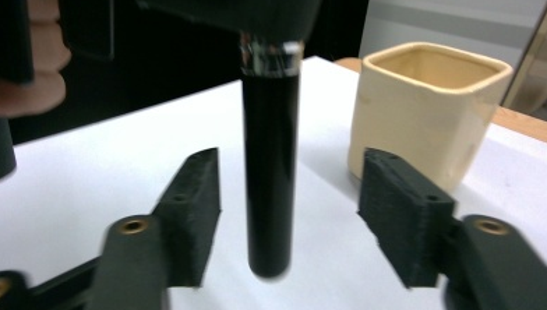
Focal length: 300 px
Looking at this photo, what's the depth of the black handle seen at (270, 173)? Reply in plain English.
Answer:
It's about 3.8 inches away.
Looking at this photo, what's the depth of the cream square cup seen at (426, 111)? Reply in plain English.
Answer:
It's about 7.8 inches away.
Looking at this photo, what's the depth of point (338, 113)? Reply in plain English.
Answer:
It's about 15.2 inches away.
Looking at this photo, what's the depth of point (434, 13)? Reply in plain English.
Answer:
It's about 52.1 inches away.
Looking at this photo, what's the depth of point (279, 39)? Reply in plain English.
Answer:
It's about 2.7 inches away.
